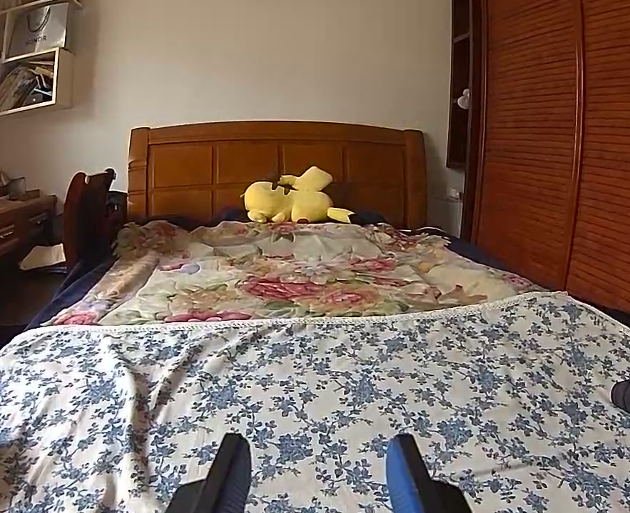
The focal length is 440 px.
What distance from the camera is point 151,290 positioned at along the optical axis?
3.871 ft

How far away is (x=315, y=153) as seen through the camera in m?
2.116

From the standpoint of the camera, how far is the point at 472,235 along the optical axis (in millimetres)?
1925

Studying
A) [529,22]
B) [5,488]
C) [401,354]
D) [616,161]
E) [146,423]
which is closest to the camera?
[5,488]

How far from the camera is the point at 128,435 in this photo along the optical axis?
1.676 feet

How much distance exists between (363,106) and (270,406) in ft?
6.164

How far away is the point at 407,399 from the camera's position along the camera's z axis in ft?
2.170

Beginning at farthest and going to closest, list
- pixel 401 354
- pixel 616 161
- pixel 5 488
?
pixel 616 161
pixel 401 354
pixel 5 488

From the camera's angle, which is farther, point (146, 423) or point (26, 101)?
point (26, 101)

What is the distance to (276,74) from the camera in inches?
82.01

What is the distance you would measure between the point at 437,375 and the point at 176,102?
1.868 m

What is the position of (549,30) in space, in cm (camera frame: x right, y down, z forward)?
(81.7, -85.2, 126.1)

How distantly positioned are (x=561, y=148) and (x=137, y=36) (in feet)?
6.483

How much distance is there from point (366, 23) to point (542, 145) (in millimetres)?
1206

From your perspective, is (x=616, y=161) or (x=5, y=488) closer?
(x=5, y=488)

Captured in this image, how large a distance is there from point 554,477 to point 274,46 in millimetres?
2156

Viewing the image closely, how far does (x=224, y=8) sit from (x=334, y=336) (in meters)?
1.872

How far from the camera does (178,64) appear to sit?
1.989 meters

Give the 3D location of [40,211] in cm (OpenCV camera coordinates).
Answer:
(-132.6, -27.1, 183.0)

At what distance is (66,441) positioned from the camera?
498 mm

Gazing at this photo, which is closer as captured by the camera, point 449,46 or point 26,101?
point 26,101

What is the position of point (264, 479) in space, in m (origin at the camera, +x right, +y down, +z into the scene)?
(-0.061, 0.259, 0.465)

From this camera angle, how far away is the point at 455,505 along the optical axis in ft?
0.266
